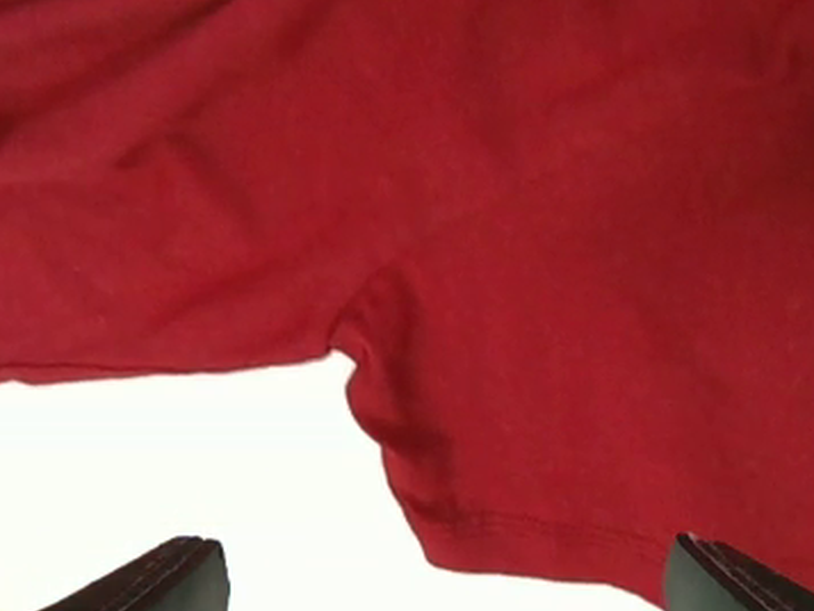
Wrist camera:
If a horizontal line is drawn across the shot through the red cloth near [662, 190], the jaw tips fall below it.
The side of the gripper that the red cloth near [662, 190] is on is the right.
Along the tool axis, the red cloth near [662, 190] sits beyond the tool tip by 9.5 centimetres.
